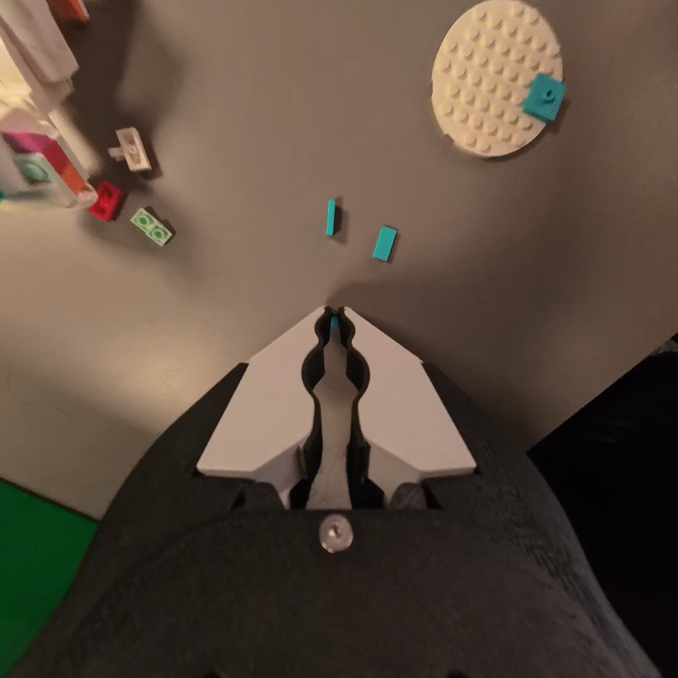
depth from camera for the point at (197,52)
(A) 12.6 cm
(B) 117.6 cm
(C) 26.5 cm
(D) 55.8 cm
(A)
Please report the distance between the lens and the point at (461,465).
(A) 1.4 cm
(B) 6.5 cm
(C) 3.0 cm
(B)
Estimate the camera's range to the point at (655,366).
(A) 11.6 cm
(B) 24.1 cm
(B)
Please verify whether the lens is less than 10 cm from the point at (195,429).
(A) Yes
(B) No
(A)
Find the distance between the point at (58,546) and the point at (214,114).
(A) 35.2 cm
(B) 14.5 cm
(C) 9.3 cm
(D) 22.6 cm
(D)
